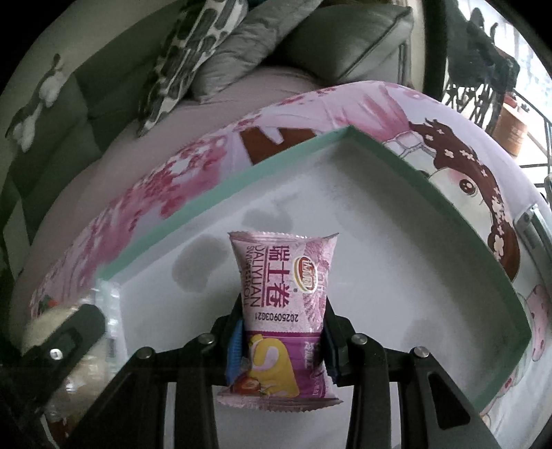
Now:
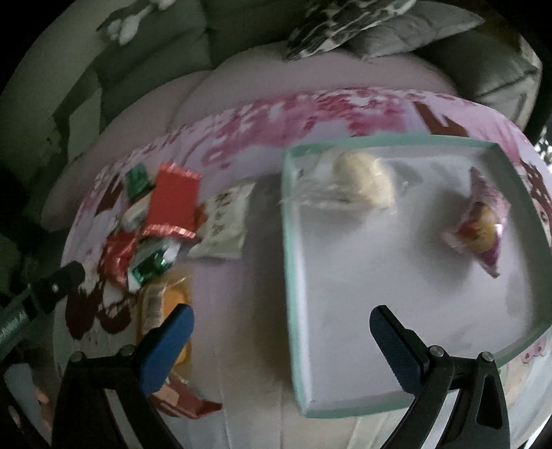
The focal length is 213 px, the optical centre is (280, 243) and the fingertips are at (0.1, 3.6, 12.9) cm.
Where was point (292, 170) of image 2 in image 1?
[110, 291]
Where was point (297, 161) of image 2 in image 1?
[115, 279]
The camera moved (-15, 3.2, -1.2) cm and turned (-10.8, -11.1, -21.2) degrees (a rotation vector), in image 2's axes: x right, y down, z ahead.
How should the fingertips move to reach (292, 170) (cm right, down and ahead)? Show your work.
Match in image 1: (110, 291)
Lens distortion: too large to triangulate
Estimated depth ≈ 18.3 cm
Right of the camera ≈ 1.1 cm
Down from the camera ≈ -6.6 cm
From the fingertips = (right, down, depth) - fingertips = (1.1, -6.6, 18.3) - (0.1, 3.6, 12.9) = (1.0, -10.2, 5.4) cm
Between the fingers? no
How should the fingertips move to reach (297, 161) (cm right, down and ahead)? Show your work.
Match in image 1: (115, 279)
Lens distortion: too large to triangulate
Estimated depth ≈ 19.1 cm
Right of the camera ≈ 1.6 cm
Down from the camera ≈ -7.8 cm
From the fingertips = (right, down, depth) - fingertips = (1.6, -7.8, 19.1) - (0.1, 3.6, 12.9) = (1.5, -11.4, 6.2) cm
Between the fingers? no
